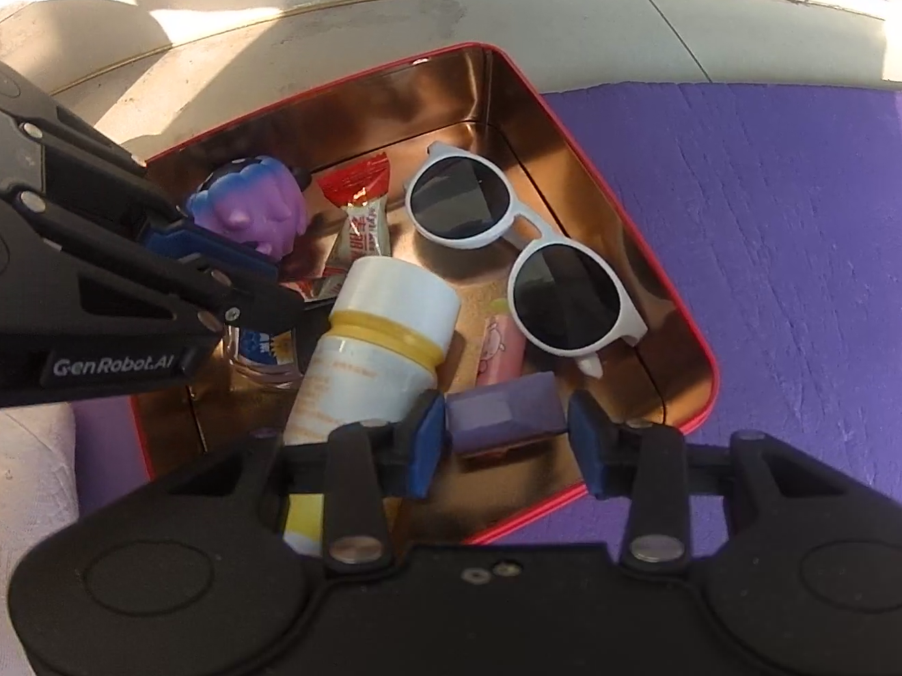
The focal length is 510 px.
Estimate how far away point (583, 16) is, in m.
0.356
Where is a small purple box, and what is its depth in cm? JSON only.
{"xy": [517, 411], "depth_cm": 14.1}
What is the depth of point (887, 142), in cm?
31.0
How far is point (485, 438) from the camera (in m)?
0.138
